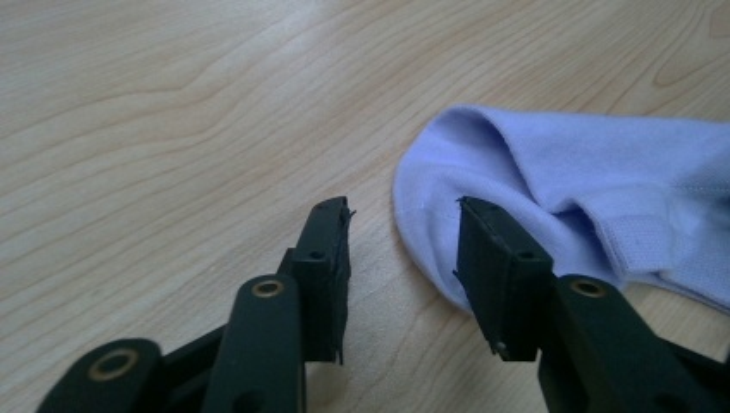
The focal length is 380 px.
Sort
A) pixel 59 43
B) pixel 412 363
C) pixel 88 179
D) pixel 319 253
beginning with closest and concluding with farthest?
pixel 319 253 < pixel 412 363 < pixel 88 179 < pixel 59 43

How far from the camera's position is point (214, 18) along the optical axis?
16.7cm

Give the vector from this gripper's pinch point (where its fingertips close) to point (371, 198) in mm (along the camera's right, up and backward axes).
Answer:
(-8, 10, -15)

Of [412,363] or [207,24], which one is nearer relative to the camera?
[412,363]

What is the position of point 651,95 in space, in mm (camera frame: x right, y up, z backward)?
(126, 49, -163)

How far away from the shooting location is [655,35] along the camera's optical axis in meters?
0.184

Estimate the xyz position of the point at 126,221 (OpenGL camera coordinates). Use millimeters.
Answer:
(-76, -5, -118)

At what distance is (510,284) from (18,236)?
14.0 cm

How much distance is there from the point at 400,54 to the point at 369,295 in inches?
4.25

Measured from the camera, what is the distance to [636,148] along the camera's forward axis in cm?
13.2

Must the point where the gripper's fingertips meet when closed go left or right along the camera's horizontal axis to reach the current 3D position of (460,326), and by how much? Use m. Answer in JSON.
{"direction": "right", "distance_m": 0.018}

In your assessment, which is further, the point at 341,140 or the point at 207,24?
the point at 207,24

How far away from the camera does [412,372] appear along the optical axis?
0.337 feet

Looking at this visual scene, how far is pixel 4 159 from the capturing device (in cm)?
12.5

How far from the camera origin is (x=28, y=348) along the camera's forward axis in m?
0.099

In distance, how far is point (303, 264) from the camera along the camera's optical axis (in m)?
0.071

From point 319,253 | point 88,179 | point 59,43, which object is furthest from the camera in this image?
point 59,43

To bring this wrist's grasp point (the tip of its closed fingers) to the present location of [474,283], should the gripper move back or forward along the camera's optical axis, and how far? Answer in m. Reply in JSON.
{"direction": "back", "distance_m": 0.027}

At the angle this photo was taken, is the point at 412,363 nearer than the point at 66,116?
Yes

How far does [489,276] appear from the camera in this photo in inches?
3.08

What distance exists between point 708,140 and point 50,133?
23.5 cm

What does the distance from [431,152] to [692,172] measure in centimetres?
9.3

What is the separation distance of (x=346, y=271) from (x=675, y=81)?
0.176 m

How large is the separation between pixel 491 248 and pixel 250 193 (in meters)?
0.082

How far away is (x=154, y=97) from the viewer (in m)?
0.143

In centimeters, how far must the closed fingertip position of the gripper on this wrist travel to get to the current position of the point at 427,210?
1.3

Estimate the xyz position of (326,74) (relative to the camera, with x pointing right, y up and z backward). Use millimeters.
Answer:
(-16, 55, -155)
